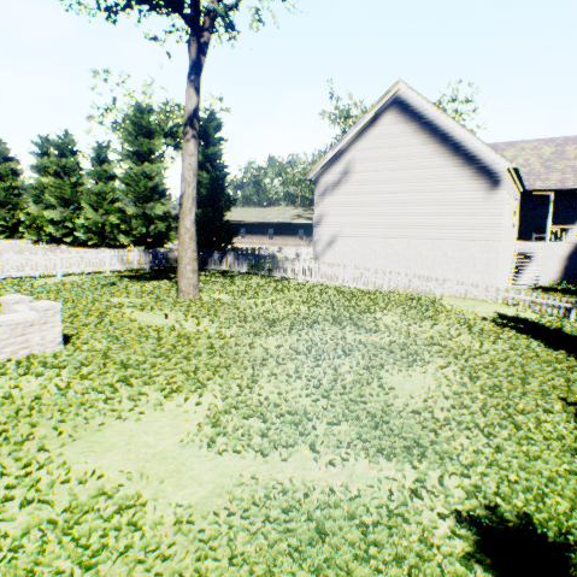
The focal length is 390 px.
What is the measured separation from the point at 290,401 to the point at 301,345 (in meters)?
3.08

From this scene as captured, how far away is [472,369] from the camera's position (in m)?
8.43

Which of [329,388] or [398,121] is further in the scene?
[398,121]

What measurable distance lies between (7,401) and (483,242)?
1817 centimetres

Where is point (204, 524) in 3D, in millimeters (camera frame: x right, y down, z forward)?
(-823, 2361, 3943)

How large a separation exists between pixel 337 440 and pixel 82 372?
4917 mm

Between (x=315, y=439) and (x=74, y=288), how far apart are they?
611 inches

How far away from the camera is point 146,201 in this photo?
35291 mm

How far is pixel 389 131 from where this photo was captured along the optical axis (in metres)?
19.7

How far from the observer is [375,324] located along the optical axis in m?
11.5

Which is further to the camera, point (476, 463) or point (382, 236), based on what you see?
point (382, 236)

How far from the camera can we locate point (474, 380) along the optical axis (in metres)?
7.76

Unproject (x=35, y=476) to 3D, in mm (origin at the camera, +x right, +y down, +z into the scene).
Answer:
(-2699, 2026, 4410)

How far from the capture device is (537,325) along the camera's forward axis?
43.2ft

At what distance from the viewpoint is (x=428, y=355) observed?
920 centimetres

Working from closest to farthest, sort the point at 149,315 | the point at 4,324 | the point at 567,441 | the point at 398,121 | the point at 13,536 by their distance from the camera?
the point at 13,536, the point at 567,441, the point at 4,324, the point at 149,315, the point at 398,121

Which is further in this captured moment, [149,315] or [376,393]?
[149,315]

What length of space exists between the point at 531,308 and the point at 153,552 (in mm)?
15883

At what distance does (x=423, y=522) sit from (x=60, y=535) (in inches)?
139

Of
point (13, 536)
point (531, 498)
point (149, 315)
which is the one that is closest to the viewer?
point (13, 536)

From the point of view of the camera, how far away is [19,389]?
6523 mm

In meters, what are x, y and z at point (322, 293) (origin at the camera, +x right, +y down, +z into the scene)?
(1.60, 0.22, 17.46)

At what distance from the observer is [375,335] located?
414 inches
